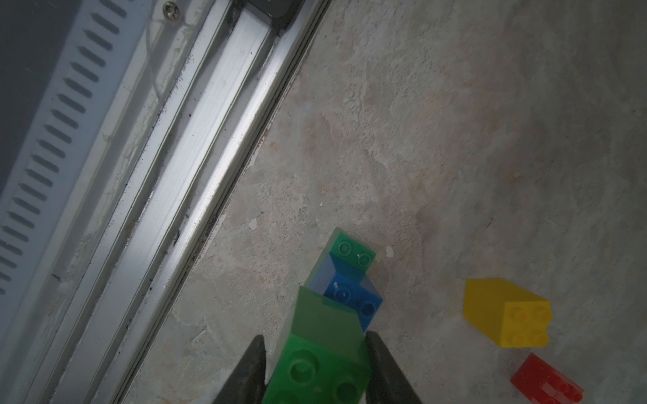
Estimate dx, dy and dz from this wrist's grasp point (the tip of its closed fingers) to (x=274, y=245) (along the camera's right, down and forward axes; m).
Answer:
(-0.033, -0.025, 0.086)

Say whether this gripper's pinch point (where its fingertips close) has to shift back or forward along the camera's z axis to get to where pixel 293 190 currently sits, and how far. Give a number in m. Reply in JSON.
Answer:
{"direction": "forward", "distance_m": 0.081}

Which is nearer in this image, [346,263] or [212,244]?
[346,263]

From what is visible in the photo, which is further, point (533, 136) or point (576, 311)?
point (576, 311)

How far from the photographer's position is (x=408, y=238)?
0.18 m

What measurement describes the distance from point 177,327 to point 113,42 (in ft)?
0.66

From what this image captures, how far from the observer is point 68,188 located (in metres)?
0.17

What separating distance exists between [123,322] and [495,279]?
306 millimetres

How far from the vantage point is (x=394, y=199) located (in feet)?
0.59

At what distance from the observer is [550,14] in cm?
16.6

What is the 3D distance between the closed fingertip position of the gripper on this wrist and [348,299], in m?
0.04

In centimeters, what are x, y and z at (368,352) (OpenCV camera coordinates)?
(1.9, 4.8, 8.3)

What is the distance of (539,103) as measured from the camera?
174 millimetres

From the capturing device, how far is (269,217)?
178 millimetres

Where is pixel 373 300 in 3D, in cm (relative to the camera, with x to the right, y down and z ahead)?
(3.3, 4.7, 12.9)

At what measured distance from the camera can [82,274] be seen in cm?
17.5

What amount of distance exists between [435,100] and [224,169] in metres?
0.17

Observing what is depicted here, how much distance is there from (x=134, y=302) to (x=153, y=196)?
82 millimetres

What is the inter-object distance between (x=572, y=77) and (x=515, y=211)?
100mm

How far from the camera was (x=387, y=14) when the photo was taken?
0.531ft

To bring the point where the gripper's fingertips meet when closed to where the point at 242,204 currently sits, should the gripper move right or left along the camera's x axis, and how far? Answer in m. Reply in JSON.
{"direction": "left", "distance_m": 0.057}

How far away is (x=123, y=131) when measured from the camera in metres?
0.16

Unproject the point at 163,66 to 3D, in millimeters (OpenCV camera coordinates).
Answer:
(-106, -94, 158)

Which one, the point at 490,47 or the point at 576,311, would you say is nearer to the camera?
the point at 490,47

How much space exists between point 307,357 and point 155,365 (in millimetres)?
192
